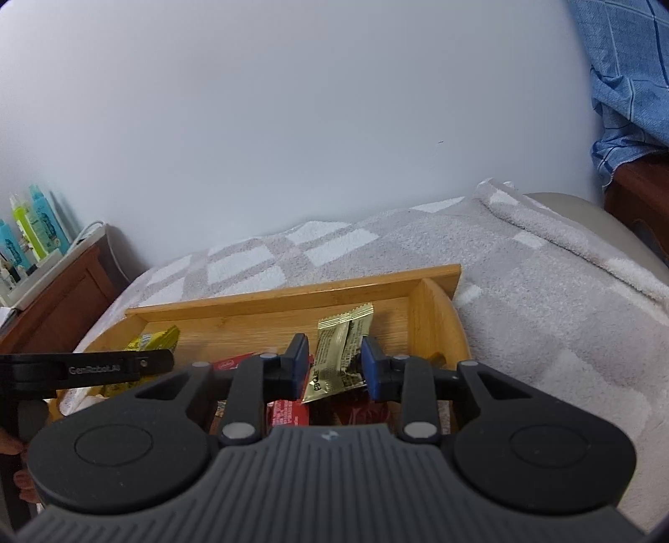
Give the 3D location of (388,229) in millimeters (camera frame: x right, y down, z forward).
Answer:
(72, -47, 388)

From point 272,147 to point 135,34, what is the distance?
13.74 inches

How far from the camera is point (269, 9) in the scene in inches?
12.70

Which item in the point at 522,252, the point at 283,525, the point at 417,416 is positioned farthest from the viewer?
the point at 522,252

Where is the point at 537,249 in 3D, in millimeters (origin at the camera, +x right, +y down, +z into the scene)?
(197, -16, 250)

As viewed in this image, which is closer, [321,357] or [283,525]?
[283,525]

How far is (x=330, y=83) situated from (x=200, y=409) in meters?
0.429

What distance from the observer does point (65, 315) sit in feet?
1.430

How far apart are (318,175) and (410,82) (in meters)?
0.198

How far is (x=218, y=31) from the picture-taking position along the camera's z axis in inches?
13.66

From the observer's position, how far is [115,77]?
39.3cm

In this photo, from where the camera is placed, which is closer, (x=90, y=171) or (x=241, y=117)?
(x=241, y=117)

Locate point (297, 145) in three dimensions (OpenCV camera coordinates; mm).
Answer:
(-50, -181, 444)

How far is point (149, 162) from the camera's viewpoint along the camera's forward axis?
0.491 m

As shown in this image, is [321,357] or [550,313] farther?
[550,313]

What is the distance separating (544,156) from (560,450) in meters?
0.481

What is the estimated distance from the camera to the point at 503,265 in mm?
246

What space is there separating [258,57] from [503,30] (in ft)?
1.153

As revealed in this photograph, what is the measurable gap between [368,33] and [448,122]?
168mm

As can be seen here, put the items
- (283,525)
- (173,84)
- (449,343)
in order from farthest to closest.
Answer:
1. (173,84)
2. (449,343)
3. (283,525)

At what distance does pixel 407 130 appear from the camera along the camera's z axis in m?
0.404

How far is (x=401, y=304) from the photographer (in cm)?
22.7

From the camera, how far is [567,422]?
0.048 meters
